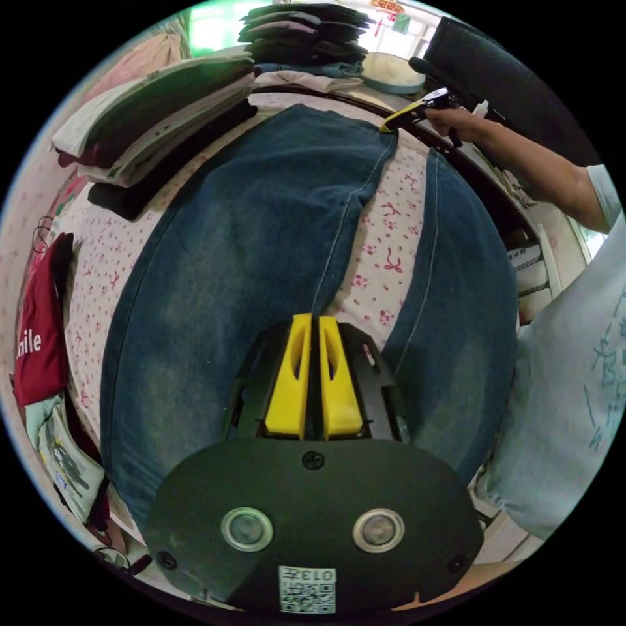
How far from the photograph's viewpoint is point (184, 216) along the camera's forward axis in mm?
176

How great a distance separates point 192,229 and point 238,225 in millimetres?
62

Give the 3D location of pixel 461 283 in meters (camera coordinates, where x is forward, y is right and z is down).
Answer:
(0.195, 0.191, -0.045)

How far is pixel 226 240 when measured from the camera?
0.174 metres

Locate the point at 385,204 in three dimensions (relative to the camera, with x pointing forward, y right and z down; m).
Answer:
(0.211, 0.093, -0.153)

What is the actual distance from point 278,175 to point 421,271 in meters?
0.220

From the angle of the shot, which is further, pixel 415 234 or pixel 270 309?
pixel 415 234

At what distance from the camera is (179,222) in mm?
174

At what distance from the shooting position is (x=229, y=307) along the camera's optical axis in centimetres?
16.4

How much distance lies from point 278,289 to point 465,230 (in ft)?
0.963

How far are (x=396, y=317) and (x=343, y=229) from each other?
0.110 m

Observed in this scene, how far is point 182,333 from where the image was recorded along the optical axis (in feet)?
0.515

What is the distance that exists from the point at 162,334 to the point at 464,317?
0.360 meters

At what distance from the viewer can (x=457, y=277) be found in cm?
19.5

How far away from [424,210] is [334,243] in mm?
169

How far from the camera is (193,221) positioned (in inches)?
6.94

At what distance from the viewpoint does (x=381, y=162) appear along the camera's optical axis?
218mm

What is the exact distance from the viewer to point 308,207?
0.626 ft

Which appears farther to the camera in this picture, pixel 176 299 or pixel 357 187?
pixel 357 187

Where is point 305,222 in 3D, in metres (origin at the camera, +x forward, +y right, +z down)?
(0.189, -0.012, -0.106)

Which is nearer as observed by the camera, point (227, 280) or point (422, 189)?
point (227, 280)
